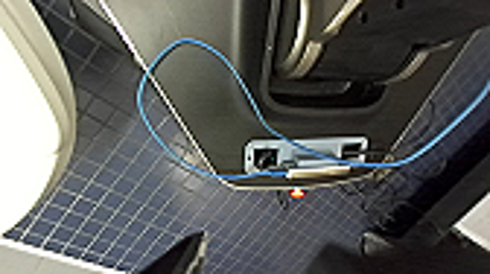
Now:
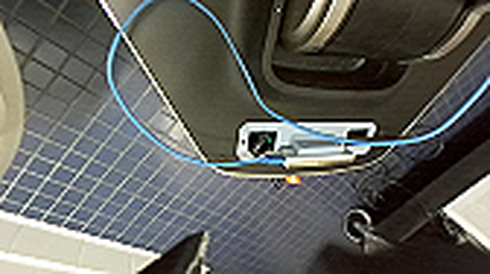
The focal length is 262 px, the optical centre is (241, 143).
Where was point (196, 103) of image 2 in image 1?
[208, 125]
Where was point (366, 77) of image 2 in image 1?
[351, 97]
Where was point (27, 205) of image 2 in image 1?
[48, 237]
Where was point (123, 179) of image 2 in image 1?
[138, 208]
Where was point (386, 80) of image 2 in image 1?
[368, 98]
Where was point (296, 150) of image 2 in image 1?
[296, 162]
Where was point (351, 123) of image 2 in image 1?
[345, 138]
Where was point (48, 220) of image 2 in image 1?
[67, 252]
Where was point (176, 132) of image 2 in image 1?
[187, 161]
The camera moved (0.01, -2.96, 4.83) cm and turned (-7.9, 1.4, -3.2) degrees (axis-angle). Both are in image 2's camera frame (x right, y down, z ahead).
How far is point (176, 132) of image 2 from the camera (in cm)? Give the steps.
Same point in image 1: (187, 161)
Lens distortion: small
With the camera's turn undone = (187, 161) rotated by (7.9, -1.4, 3.2) degrees = (180, 122)
Shift in y = 122 - 132 = -10 px
Pixels from centre = 122 - 143 = -21 px
Depth = (focal length · move down - pixels from centre · move ahead) / shift = (262 · (-2.96) - (-21) · 4.83) / (-10) = (-775.52 - (-101.43)) / (-10) = -674.09 / (-10) = 67.4 cm
